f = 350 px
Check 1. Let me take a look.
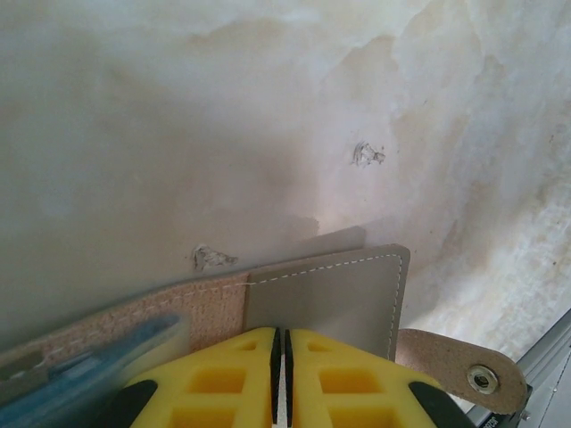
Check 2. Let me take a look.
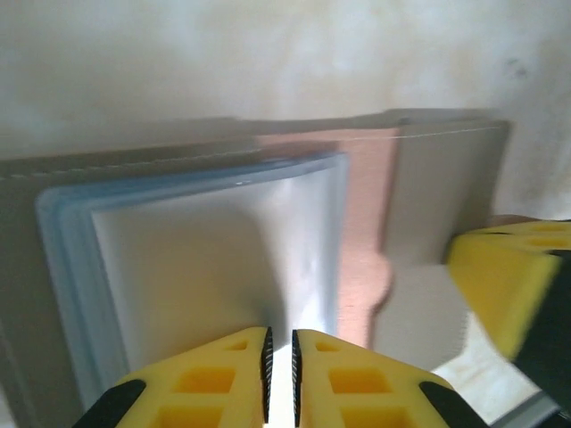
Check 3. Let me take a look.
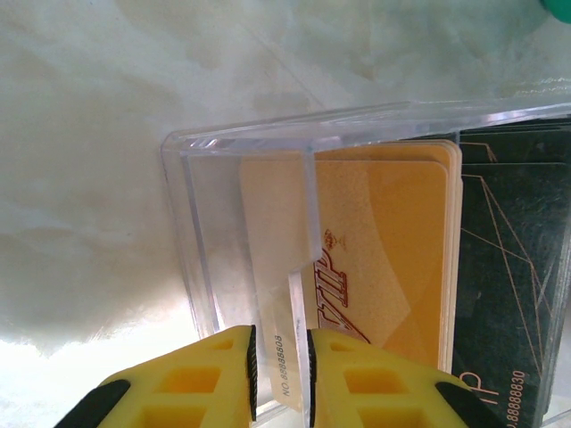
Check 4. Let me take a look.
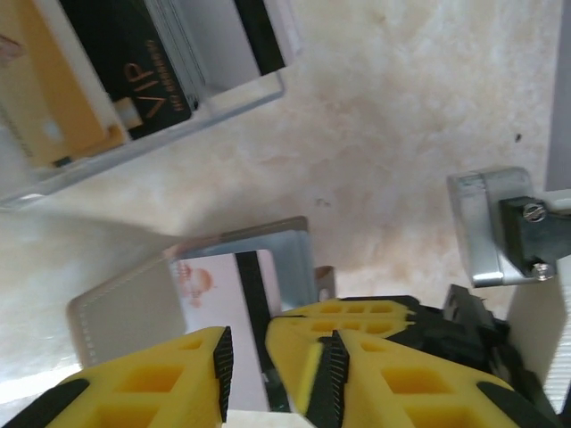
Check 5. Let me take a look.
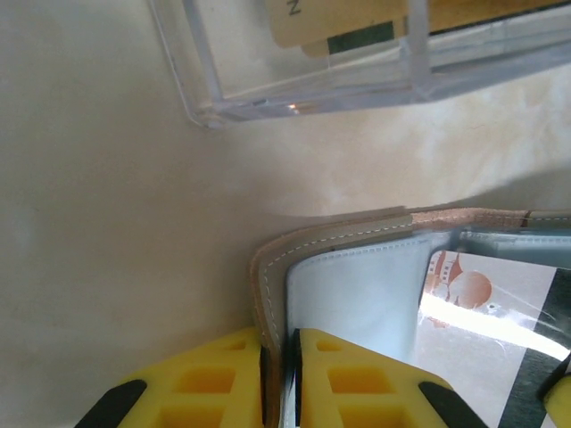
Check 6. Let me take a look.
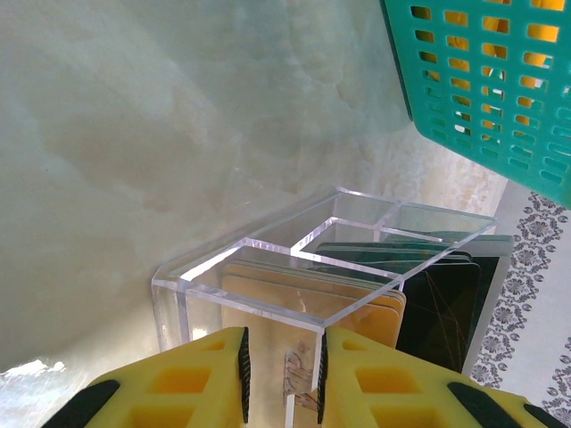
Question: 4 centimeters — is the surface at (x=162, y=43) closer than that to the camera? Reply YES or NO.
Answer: NO

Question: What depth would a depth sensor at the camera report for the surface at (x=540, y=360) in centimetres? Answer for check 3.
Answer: 9

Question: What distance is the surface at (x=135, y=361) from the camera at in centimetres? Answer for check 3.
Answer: 11

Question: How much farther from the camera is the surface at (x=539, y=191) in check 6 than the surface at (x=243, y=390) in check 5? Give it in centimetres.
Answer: 11

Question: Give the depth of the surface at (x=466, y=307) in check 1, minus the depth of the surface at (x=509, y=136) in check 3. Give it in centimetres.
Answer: 11

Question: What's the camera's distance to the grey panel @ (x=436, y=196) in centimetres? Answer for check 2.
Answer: 13

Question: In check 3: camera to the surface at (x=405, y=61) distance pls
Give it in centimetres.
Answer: 13

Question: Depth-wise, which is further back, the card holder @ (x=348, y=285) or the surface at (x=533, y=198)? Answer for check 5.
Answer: surface at (x=533, y=198)

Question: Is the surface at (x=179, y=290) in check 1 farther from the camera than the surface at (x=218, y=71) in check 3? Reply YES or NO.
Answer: NO

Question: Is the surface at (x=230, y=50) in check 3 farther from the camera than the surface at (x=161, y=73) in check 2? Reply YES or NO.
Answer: YES

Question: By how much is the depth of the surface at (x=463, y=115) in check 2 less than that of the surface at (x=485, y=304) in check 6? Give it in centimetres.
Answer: 2

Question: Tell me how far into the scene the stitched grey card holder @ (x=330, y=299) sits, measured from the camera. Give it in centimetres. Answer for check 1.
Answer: 11

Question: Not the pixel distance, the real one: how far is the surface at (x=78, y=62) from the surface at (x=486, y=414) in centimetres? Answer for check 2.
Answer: 28

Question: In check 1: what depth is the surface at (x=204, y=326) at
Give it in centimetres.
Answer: 8

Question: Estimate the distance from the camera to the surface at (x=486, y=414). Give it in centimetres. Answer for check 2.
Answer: 22

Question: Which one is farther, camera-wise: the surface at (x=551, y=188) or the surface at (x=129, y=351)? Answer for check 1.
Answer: surface at (x=551, y=188)

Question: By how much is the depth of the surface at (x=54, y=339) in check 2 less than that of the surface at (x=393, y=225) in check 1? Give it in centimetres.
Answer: 4

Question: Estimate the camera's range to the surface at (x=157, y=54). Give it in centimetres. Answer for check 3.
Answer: 9

